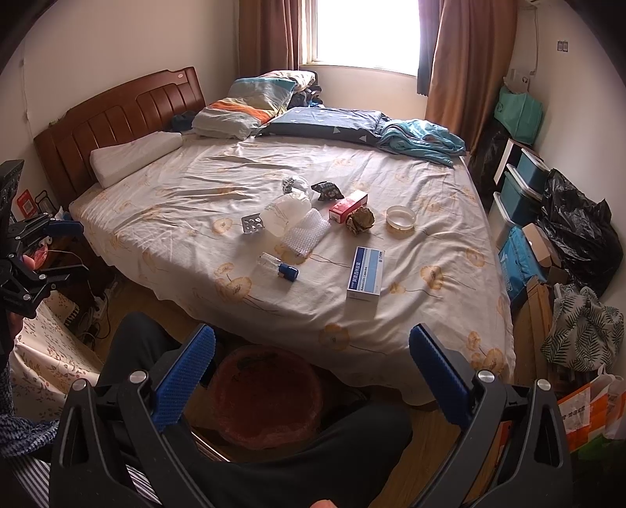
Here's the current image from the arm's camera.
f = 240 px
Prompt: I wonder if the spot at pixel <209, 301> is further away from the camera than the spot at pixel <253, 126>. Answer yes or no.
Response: no

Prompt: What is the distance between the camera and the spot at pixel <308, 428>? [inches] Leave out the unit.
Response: 20.2

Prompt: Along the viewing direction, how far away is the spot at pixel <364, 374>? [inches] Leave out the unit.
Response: 20.1

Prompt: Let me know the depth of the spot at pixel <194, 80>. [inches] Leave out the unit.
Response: 60.0

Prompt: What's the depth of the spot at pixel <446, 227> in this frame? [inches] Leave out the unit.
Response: 24.8

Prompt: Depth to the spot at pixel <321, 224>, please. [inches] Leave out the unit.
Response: 24.2

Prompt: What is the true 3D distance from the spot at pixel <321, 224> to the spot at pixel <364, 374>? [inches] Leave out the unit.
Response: 15.3

